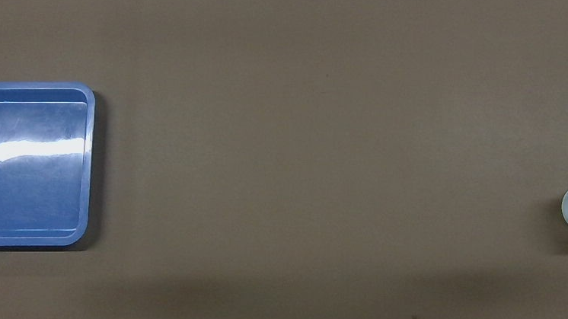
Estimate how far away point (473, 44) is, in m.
0.925
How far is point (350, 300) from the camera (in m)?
0.851
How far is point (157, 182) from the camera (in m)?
0.879
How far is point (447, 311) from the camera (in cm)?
85.3
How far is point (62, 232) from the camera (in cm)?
85.0
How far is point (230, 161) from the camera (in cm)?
88.5
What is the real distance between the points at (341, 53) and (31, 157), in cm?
55.5
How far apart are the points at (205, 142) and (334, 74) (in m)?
0.251
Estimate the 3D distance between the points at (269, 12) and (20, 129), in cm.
47.1
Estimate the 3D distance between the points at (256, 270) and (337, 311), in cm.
14.7
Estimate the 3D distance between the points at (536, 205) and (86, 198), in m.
0.746
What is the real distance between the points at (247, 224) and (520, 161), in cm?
47.5
